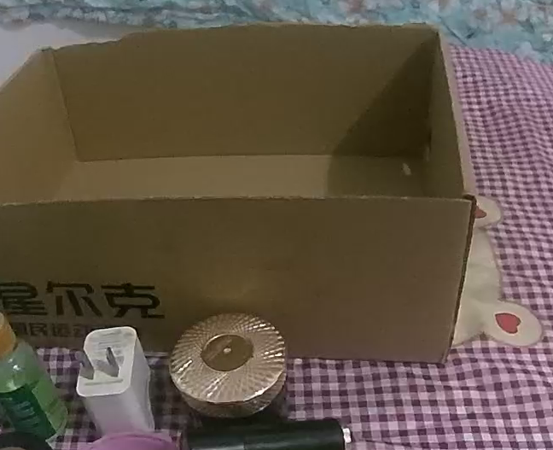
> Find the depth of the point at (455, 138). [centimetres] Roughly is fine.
31
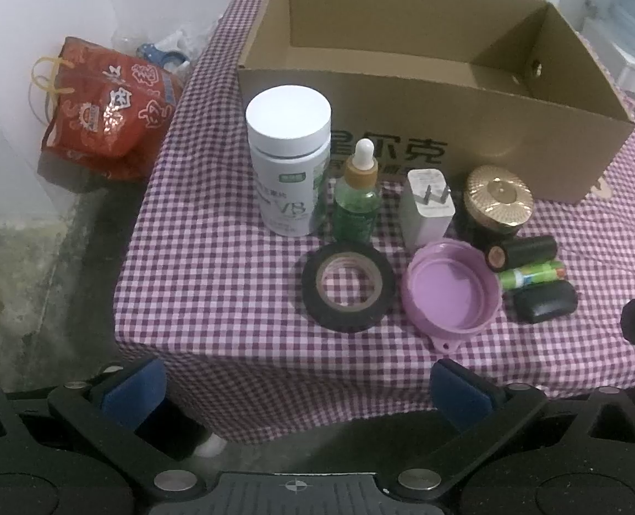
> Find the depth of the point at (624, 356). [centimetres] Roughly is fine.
26
